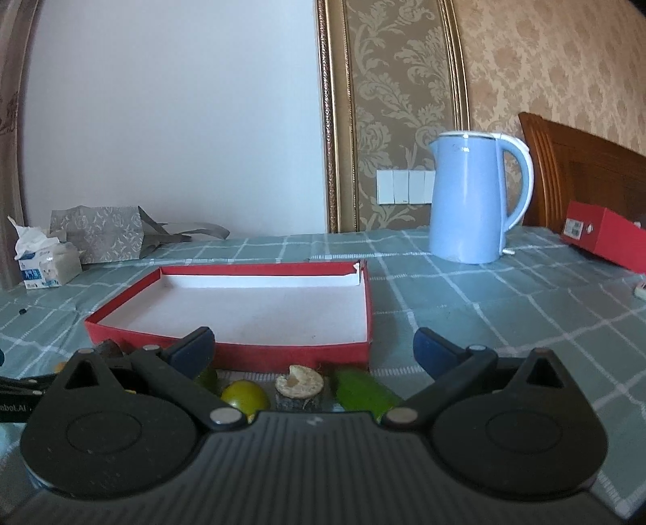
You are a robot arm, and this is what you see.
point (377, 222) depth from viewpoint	79.2 cm
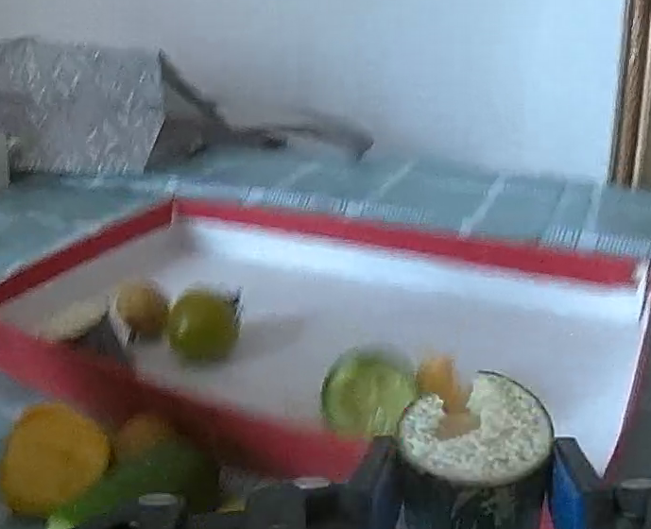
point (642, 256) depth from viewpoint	46.2 cm
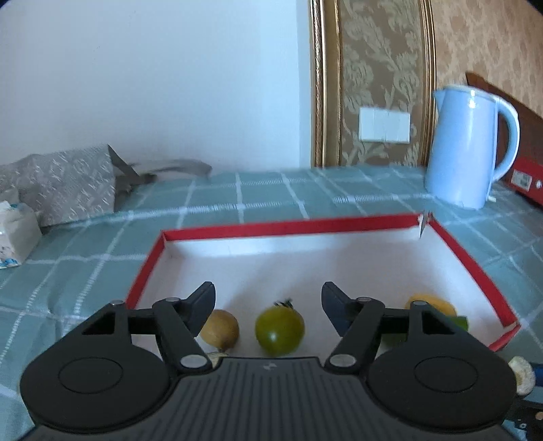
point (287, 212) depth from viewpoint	37.4 cm
